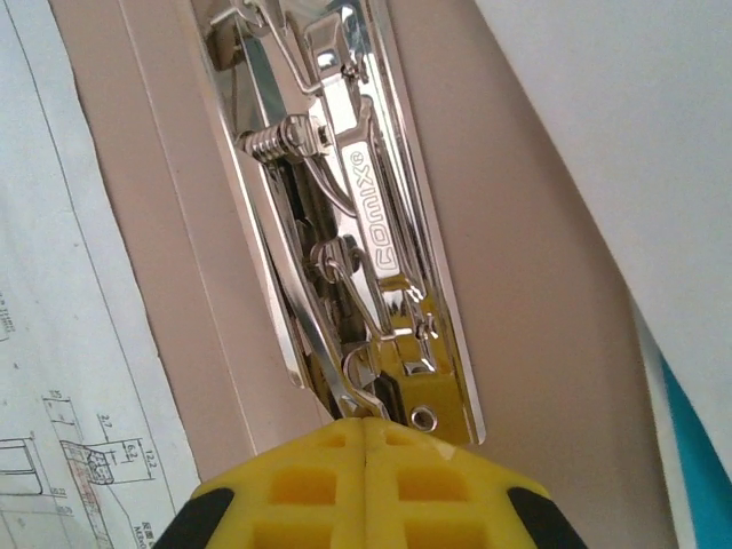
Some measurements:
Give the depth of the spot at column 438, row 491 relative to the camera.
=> About 7.1cm
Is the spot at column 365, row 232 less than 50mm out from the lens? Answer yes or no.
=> No
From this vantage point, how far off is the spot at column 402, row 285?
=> About 8.7cm
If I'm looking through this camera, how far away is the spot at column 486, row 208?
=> About 8.1cm
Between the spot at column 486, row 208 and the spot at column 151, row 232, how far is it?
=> About 7.8cm
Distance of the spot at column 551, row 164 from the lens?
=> About 7.6cm
